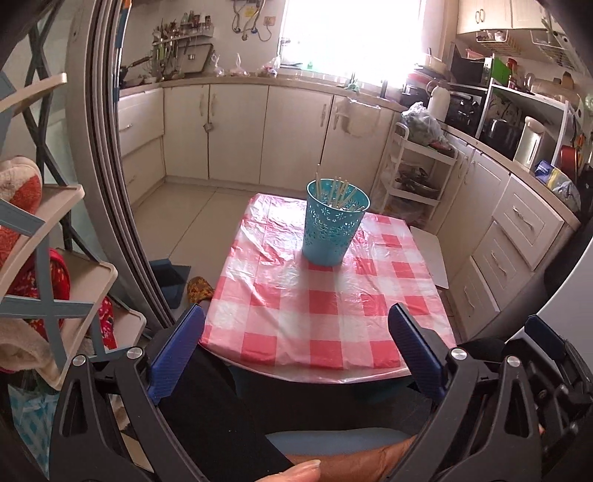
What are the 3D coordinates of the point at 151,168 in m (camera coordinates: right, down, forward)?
(-0.969, -0.488, 1.270)

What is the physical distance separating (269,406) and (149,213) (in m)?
1.265

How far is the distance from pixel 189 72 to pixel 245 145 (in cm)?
87.6

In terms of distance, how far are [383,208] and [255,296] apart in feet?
3.466

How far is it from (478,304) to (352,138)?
1109 mm

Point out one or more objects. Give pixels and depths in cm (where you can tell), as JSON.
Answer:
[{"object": "teal perforated holder", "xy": [334, 222], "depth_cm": 41.6}, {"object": "white rolling cart", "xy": [418, 178], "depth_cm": 115.1}, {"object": "red-and-white checked cloth", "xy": [318, 318], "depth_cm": 39.4}, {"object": "shelf rack", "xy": [44, 259]}]

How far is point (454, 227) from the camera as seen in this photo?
1.008 m

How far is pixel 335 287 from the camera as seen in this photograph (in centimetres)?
46.1

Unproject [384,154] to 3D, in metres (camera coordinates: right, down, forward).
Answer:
(0.548, -0.528, 1.253)

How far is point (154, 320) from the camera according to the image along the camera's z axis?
551 mm

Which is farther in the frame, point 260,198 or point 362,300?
point 260,198

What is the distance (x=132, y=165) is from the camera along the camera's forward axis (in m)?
1.048

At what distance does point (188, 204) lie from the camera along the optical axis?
1344mm

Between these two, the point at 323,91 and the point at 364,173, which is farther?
the point at 364,173

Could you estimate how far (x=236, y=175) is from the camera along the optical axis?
1459 millimetres

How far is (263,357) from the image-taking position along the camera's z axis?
1.047 feet

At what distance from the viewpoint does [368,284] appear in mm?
476

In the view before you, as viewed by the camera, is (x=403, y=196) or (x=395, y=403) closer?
(x=395, y=403)
